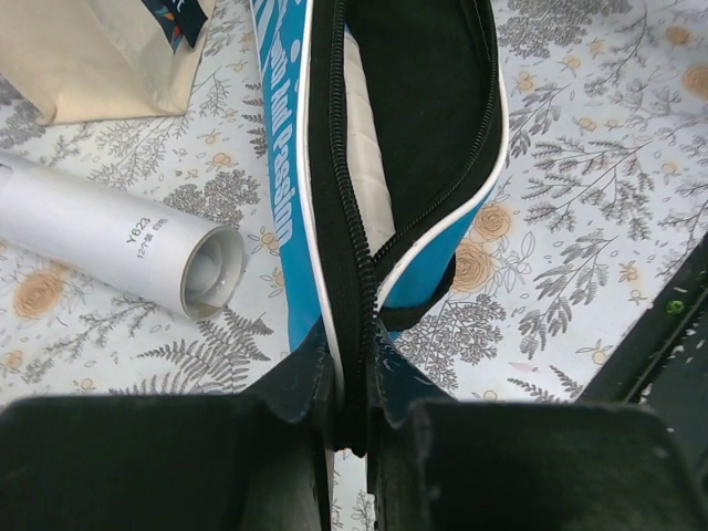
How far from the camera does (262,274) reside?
318mm

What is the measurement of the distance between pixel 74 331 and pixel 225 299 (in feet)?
0.385

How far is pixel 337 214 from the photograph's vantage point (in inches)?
4.87

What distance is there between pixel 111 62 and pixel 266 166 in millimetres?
154

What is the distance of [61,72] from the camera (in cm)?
37.7

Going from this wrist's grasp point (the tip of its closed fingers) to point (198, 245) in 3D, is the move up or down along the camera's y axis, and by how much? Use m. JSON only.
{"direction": "up", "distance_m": 0.034}

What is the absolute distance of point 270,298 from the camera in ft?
1.018

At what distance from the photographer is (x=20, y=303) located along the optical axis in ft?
1.092

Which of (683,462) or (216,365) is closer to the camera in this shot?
(683,462)

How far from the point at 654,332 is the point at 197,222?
0.981 ft

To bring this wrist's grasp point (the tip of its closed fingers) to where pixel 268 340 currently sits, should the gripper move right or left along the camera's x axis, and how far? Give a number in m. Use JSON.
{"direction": "left", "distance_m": 0.058}

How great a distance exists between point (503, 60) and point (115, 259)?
13.84 inches

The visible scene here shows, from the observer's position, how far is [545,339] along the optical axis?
0.905 feet

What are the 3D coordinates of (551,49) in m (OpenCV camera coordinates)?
(0.173, -0.195, 0.378)

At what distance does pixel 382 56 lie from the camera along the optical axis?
0.633 ft

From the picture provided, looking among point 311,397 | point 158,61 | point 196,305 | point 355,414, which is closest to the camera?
point 311,397

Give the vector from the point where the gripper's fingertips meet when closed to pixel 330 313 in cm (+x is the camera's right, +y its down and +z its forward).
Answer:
(-0.5, -0.8, -3.9)

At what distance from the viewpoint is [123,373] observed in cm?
29.9

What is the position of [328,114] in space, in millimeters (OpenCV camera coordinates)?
(-9, -51, 141)

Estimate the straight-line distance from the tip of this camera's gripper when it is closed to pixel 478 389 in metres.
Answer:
0.153

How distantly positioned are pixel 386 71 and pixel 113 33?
0.843 feet

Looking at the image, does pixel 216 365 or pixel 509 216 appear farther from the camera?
pixel 509 216

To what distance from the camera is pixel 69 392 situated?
0.979ft

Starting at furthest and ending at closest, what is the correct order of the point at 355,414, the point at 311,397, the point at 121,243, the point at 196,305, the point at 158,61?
the point at 158,61
the point at 196,305
the point at 121,243
the point at 355,414
the point at 311,397

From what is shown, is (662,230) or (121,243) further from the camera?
(662,230)

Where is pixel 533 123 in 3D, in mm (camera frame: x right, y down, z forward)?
(144, -118, 347)
